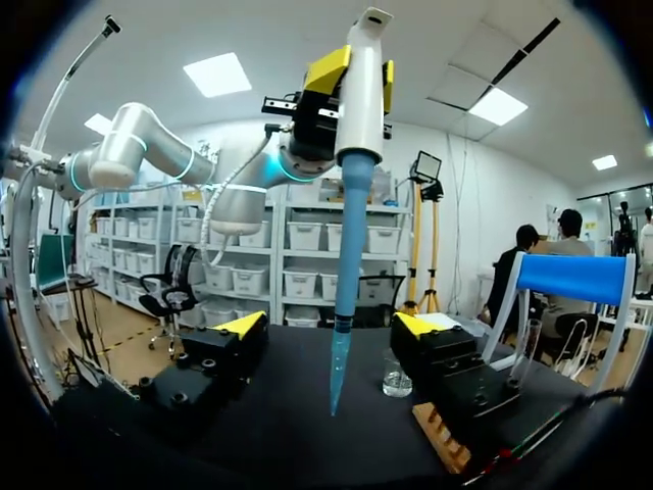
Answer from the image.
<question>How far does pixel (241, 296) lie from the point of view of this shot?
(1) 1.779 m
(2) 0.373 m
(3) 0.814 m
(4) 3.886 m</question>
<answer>(1) 1.779 m</answer>
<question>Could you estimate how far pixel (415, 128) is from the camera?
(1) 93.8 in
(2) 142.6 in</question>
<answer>(1) 93.8 in</answer>
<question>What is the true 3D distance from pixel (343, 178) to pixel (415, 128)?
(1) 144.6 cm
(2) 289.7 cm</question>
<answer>(2) 289.7 cm</answer>
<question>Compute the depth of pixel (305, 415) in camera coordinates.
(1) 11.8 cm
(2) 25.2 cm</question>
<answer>(2) 25.2 cm</answer>
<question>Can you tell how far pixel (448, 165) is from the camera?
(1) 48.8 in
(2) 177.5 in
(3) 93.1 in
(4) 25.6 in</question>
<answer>(3) 93.1 in</answer>
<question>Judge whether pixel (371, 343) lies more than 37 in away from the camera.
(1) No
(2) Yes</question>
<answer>(1) No</answer>
